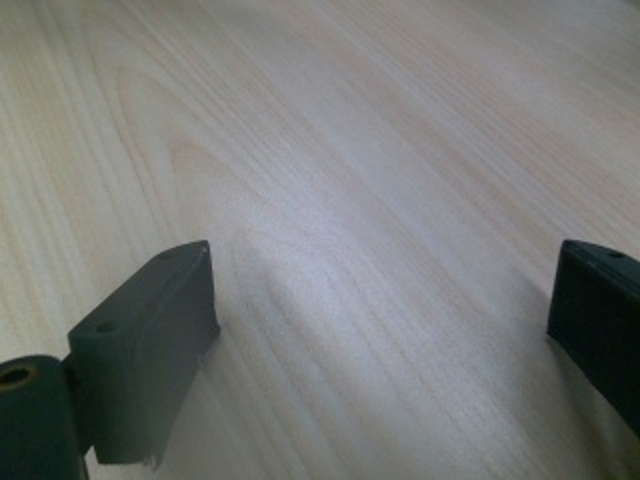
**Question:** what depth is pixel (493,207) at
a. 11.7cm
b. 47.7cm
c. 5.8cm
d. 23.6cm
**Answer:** a

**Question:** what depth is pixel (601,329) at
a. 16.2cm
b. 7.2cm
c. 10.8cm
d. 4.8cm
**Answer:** b

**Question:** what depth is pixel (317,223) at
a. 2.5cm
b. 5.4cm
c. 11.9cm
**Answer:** c

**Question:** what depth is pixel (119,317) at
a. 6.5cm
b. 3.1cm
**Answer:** a

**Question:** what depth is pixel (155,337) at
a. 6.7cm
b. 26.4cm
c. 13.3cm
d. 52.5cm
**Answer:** a

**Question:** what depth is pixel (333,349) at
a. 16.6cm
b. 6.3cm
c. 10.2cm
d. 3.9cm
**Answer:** c

